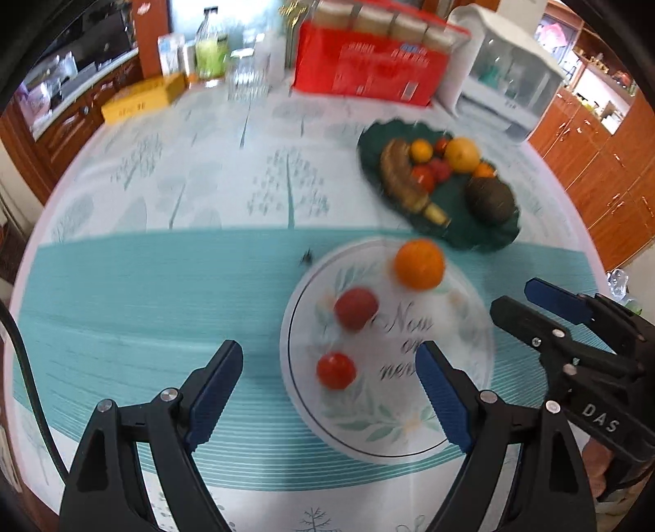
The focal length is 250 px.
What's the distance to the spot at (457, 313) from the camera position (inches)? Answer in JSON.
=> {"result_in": 8.6}
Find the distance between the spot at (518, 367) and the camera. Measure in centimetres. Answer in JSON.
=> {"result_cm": 19.9}
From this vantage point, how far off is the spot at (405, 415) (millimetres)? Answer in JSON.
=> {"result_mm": 173}
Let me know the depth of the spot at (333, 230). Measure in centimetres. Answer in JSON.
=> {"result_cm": 24.0}
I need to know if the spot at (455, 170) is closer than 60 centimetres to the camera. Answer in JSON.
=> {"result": true}
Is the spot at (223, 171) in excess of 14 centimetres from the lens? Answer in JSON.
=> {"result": true}
